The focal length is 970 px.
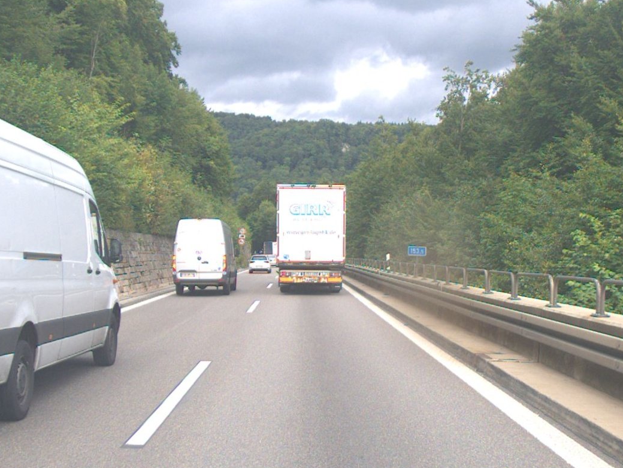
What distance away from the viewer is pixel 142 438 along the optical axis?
7929 millimetres

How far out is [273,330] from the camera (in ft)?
62.6

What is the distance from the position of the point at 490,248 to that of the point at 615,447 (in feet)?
115

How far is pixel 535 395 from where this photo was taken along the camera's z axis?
10261 mm

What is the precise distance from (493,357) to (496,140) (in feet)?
176

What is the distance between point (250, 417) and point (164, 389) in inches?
83.1

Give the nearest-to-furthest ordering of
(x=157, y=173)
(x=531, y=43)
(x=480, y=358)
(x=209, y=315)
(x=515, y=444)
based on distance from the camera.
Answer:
(x=515, y=444) < (x=480, y=358) < (x=209, y=315) < (x=157, y=173) < (x=531, y=43)

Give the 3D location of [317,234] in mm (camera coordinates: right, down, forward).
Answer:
(240, 19, 35184)

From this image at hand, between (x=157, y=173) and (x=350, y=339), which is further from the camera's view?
(x=157, y=173)

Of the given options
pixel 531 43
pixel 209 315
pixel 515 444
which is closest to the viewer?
pixel 515 444

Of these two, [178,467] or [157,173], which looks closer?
[178,467]

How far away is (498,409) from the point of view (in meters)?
9.57

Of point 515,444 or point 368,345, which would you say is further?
point 368,345

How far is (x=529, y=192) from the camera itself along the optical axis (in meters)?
39.0

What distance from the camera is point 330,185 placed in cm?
3507

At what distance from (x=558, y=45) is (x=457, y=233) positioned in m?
10.5

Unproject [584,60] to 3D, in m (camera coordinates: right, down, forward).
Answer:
(12.94, -7.82, 45.81)

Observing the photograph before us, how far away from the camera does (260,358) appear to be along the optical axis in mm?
14214

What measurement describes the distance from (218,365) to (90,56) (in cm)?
6040

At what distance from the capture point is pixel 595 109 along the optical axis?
4505 cm

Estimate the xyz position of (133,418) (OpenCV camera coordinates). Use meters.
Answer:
(-1.63, 1.60, 8.82)

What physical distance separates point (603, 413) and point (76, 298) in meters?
5.69

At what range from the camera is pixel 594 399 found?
9242 millimetres
